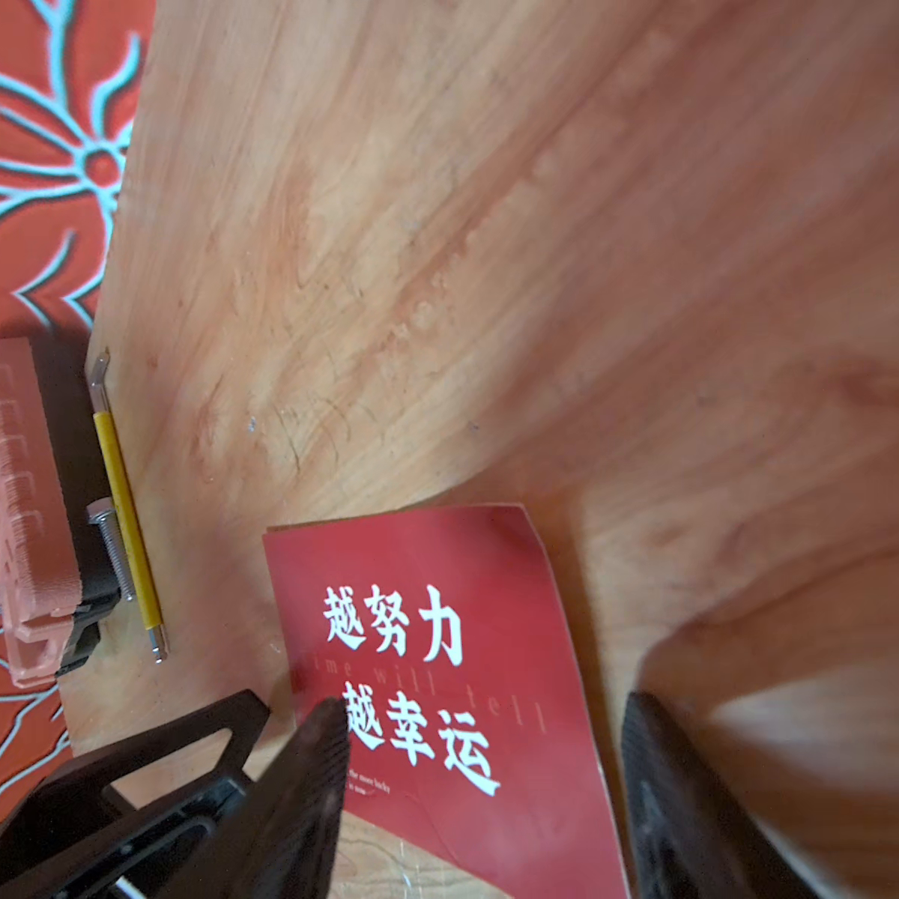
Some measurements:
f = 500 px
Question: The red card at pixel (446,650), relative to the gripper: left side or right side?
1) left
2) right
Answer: 1)

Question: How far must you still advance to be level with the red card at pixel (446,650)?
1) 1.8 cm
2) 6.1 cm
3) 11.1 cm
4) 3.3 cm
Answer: 4)

